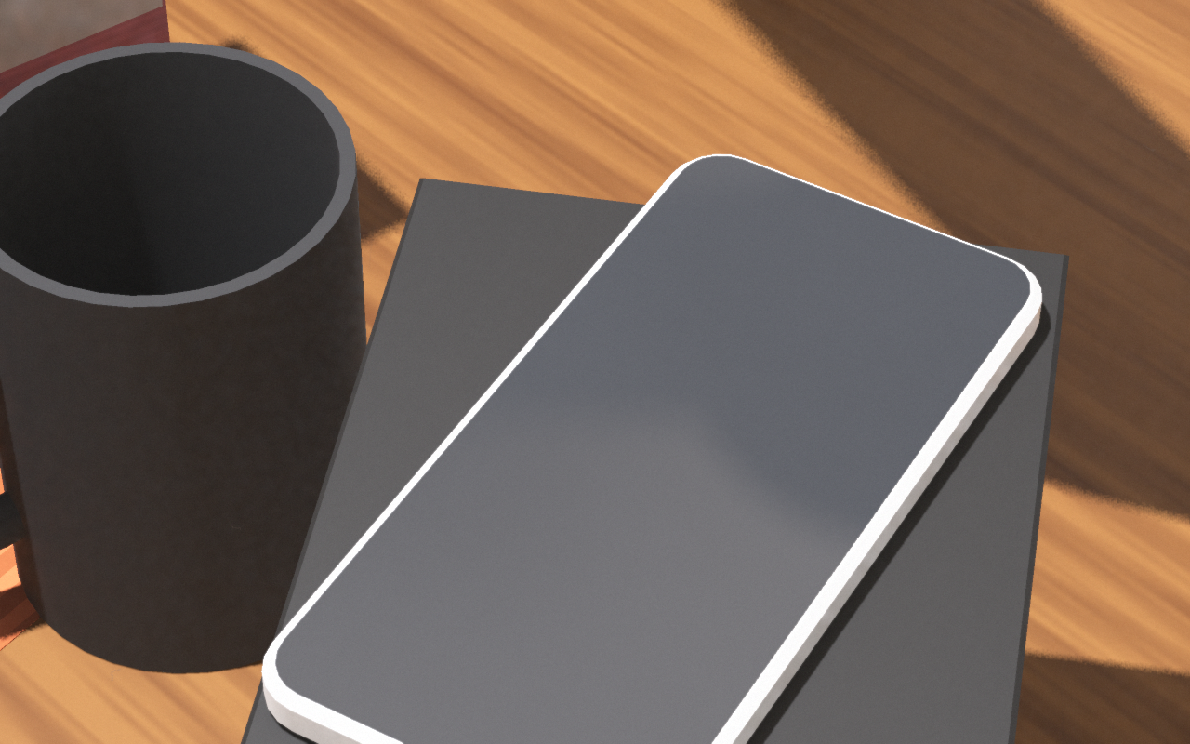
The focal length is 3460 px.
**What's the length of the vector from the phone located at (664,480) to pixel (622,651)?**
Approximately 0.036 m

**From where this photo was taken, how far away is the phone located at (664,480)?**
Approximately 0.548 m

**Now find how far pixel (999,323) is from pixel (944,245).**
Approximately 0.020 m

**How long would a straight line from pixel (226,284) to pixel (204,528) be?**
Approximately 0.060 m

**Estimate how far from the lens pixel (944,245) is.**
Approximately 0.587 m

**What distance separates pixel (999,323) from the camera?**
Approximately 0.573 m

